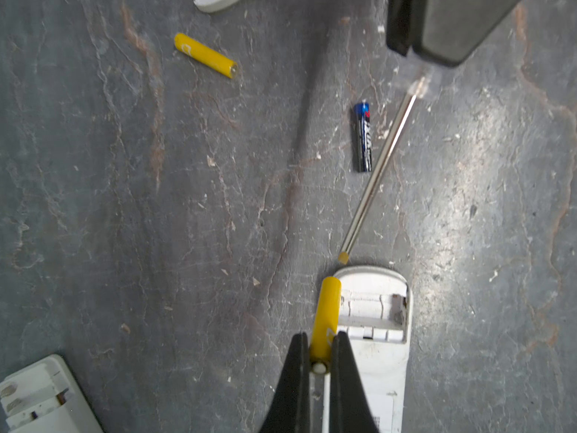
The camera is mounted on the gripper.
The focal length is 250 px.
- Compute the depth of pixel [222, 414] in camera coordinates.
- It's 21.0 cm away.
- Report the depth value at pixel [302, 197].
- About 17.7 cm from the camera.
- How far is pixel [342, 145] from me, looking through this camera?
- Depth: 16.8 cm.
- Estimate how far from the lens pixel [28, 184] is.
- Somewhere near 21.7 cm.
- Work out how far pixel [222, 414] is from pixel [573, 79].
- It's about 33.6 cm.
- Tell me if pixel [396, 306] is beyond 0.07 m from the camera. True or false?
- true
